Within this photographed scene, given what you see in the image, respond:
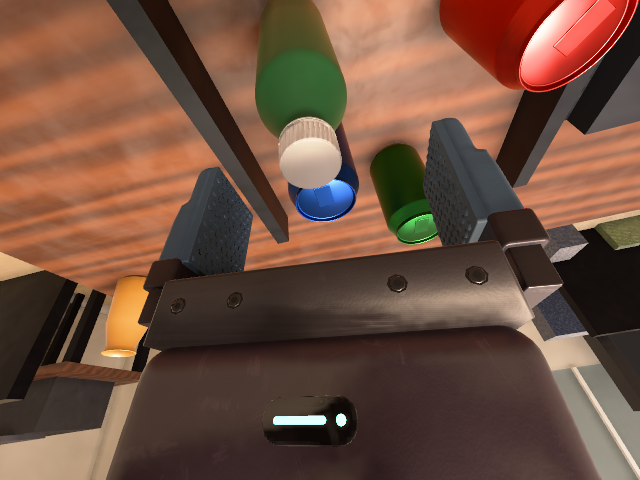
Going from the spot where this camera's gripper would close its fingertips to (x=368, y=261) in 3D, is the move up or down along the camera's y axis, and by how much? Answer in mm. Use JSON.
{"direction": "down", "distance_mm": 37}

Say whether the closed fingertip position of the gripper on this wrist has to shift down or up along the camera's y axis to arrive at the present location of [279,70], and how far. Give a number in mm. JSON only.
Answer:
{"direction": "up", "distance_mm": 57}

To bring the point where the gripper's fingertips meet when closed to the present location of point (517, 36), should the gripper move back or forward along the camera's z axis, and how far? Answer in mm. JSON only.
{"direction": "forward", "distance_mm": 19}

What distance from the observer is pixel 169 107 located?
0.865ft

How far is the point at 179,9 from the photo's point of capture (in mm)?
204

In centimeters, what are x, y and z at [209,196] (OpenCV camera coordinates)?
(-4.8, -1.9, 11.0)

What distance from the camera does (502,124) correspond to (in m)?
0.325

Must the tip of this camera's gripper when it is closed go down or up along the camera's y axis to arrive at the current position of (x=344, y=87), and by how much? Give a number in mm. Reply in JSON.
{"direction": "up", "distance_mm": 56}

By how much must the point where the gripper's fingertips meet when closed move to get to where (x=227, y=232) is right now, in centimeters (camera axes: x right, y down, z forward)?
(-4.6, 2.8, -0.8)

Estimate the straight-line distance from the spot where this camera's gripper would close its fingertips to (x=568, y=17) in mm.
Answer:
156

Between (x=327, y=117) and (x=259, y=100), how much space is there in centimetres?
4.2

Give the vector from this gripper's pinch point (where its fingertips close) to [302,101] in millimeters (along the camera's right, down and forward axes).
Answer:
(-12, -38, 1)

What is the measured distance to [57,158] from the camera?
11.62 inches

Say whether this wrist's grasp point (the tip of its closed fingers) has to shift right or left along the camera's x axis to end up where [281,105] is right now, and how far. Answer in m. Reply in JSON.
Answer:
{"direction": "left", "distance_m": 0.023}

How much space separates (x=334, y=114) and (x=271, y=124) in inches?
1.42

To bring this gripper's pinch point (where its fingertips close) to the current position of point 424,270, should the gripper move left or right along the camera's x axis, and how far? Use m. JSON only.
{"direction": "right", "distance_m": 0.023}

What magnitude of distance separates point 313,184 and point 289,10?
0.132 meters

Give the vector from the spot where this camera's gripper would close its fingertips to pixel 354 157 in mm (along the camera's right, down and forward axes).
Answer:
(43, -78, 213)

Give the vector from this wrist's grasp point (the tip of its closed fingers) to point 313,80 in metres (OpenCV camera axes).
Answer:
(-0.006, -0.050, 0.004)

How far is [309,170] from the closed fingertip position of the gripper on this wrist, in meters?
0.009
